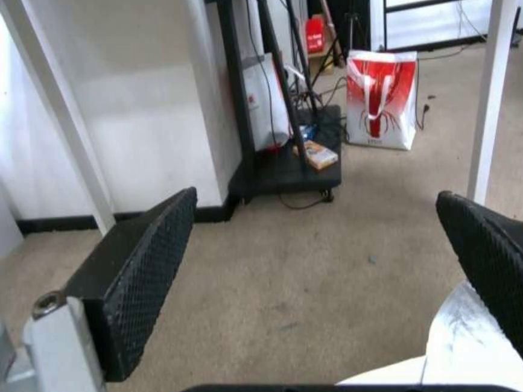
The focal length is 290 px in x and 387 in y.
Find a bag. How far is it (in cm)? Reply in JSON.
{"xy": [380, 117], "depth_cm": 121.9}
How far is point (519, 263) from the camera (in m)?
0.078
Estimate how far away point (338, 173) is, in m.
1.019
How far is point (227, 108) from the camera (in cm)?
108.3
